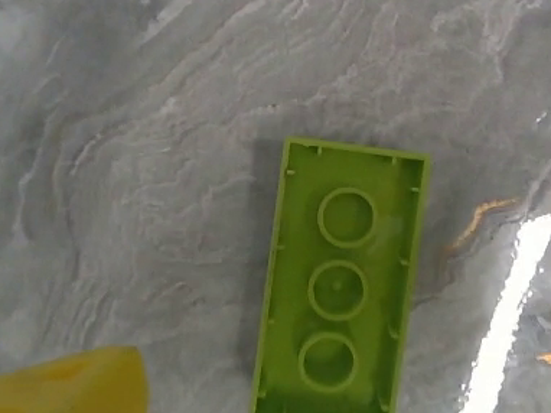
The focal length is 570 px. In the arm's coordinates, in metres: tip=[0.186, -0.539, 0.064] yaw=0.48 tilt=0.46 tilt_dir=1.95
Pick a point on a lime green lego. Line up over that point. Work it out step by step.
Lime green lego: pixel (338, 288)
Going straight down, the gripper lands at: (345, 329)
Error right in the image ≈ -0.001 m
Error up in the image ≈ 0.009 m
Image right, in the arm's axes = (cos(yaw), sin(yaw)) = (cos(0.48), sin(0.48)) = (0.887, 0.462)
Image up, in the arm's axes = (-sin(yaw), cos(yaw)) = (-0.462, 0.887)
Move = error right × image right + error up × image up = -0.001 × (0.887, 0.462) + 0.009 × (-0.462, 0.887) = (-0.005, 0.008) m
Goal = tip + move = (0.186, -0.539) + (-0.005, 0.008) = (0.181, -0.531) m
Length of the move = √((-0.005)² + 0.008²) = 0.009 m
Lined up before moving (within 0.02 m)? 0.009 < 0.02, so yes
